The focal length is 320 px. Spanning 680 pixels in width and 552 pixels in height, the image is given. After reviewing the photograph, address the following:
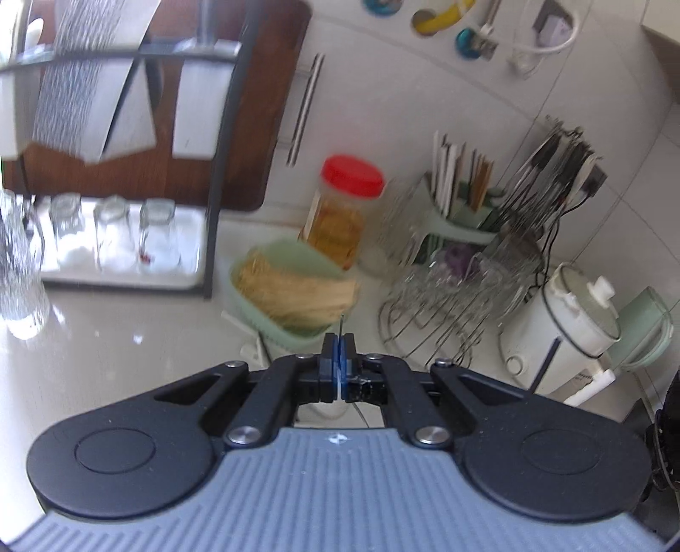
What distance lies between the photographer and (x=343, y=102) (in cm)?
41.2

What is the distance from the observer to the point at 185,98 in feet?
0.73

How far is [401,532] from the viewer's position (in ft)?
0.12

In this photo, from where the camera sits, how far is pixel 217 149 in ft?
0.85

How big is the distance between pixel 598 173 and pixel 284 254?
0.84 meters

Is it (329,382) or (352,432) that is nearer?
(352,432)

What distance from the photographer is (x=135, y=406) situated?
0.203 feet

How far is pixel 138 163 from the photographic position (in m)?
0.32

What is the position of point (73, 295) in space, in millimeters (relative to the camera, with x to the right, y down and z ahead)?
(-342, 36, 302)

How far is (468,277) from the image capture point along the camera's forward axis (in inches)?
16.27

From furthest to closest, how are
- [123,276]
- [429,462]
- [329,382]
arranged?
[123,276]
[329,382]
[429,462]

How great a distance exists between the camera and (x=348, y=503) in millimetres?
42

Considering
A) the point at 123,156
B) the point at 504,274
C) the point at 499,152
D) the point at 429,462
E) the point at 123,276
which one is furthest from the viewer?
the point at 499,152

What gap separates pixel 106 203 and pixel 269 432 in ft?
1.30

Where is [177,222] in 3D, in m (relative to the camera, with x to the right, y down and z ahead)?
(-0.252, -0.071, 0.447)

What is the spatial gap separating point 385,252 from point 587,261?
2.936 feet

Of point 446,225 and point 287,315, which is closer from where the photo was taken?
point 287,315

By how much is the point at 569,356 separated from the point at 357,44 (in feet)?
1.82

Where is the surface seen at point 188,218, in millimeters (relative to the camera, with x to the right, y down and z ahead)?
(-237, -78, 455)

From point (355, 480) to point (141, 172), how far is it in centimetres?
41.1

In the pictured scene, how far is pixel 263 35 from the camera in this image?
0.961 feet

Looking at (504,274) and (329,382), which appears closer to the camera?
(329,382)

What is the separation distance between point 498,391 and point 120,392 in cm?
34.1
